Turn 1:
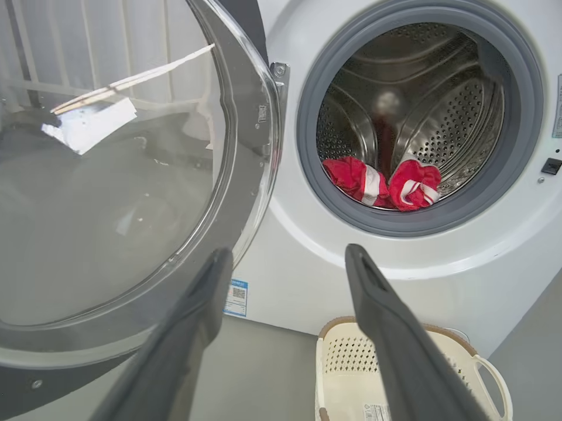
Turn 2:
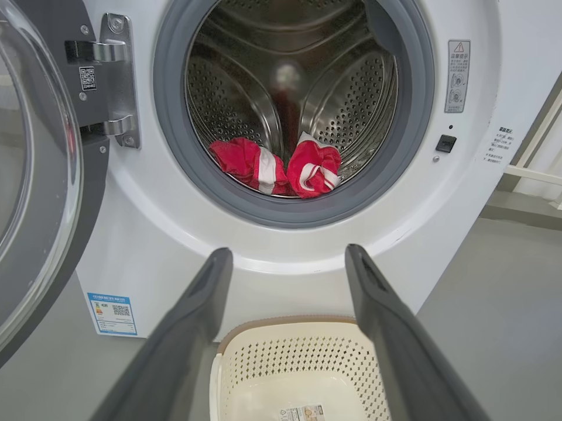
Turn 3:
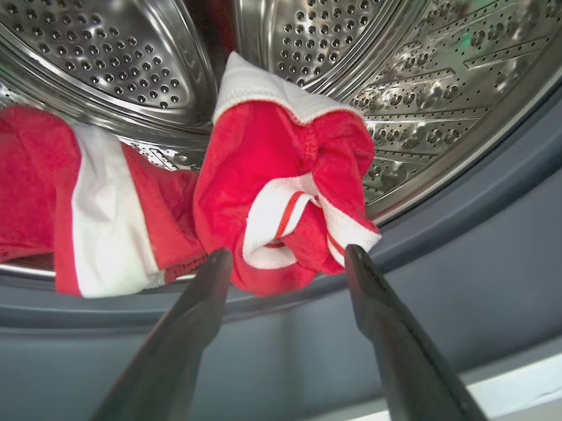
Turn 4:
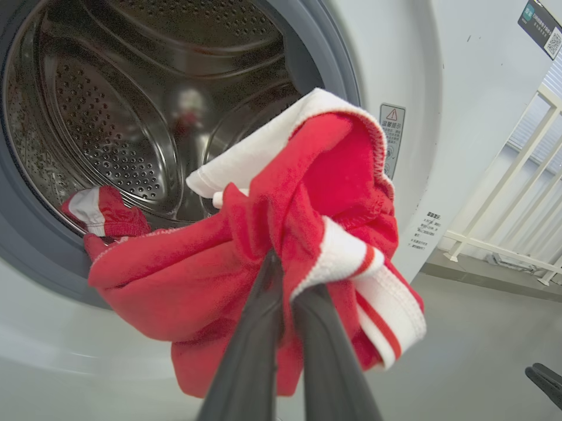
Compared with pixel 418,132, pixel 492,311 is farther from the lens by 99 centimeters.
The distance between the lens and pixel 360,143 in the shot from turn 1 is 72 centimeters.
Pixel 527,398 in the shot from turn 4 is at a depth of 82 centimeters.
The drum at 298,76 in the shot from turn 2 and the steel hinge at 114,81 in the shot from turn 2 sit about 41 centimeters from each other.
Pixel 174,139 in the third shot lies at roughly 38 centimeters from the camera.
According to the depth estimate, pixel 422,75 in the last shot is 23 centimeters from the camera.
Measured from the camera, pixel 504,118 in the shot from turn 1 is 37 centimeters away.
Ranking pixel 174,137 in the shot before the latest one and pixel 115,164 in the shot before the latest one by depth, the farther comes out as pixel 174,137 in the shot before the latest one.
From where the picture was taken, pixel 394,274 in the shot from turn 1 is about 48 centimeters away.
